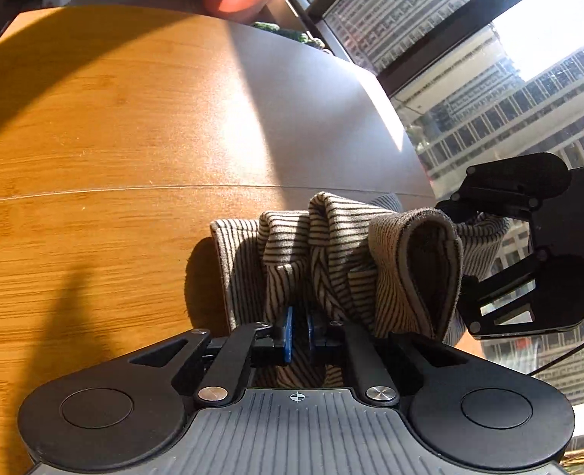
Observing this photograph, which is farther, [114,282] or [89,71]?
[89,71]

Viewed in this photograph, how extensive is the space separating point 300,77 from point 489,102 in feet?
2.515

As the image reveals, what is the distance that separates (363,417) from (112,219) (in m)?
0.188

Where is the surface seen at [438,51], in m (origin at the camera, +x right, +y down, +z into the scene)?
(0.505, -0.659, 0.744)

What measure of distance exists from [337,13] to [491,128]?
97.5 cm

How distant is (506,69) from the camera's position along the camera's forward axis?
1.992 ft

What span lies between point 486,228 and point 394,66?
3.170 ft

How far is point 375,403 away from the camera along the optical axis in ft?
0.193

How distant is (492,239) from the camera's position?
0.166m

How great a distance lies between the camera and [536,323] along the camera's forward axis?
4.72 inches

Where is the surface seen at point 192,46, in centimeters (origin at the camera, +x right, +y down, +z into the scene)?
(-12.0, -22.8, 26.8)

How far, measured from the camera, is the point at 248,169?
24.7 centimetres

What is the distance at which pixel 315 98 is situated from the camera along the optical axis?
0.353 meters

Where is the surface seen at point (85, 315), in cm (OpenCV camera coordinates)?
(-12.9, 4.7, 13.7)

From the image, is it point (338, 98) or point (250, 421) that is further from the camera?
point (338, 98)

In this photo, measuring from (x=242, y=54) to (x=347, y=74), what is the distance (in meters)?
0.224

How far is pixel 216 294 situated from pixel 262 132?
6.67 inches

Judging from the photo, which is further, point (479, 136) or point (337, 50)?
point (337, 50)

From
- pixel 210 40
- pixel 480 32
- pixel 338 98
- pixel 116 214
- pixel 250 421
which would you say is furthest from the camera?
pixel 480 32

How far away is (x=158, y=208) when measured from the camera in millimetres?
190

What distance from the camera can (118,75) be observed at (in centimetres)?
20.2

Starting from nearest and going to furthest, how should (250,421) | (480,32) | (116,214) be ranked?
(250,421) < (116,214) < (480,32)

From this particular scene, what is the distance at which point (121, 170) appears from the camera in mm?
182
